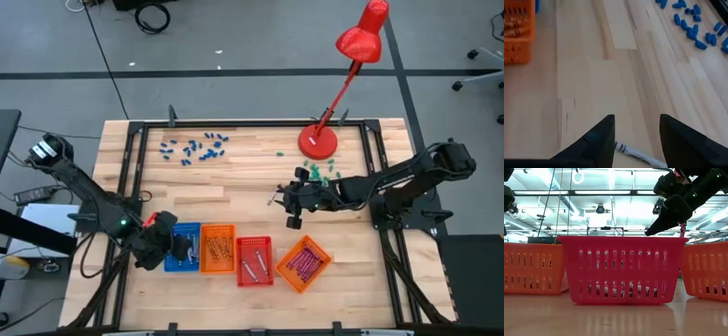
The approach-axis offset between the TCP and the single grey crayon at (640, 155) is 8.0 cm.
The vertical component of the single grey crayon at (640, 155)'s offset from the gripper axis, in the wrist image, is 9.4 cm down.
Measured against the claw, the single grey crayon at (640, 155) lies right.
